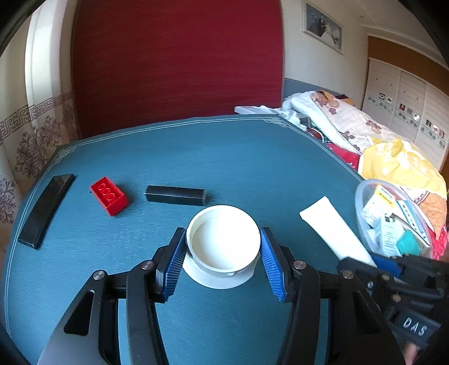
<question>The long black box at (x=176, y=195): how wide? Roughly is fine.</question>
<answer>It measures about 2 centimeters.</answer>
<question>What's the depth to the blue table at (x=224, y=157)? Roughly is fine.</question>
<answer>It's 32 centimeters away.</answer>
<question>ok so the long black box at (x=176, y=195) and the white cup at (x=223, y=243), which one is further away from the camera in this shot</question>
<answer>It would be the long black box.</answer>
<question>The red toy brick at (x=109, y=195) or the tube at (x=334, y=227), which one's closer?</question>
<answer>Should be the tube.</answer>
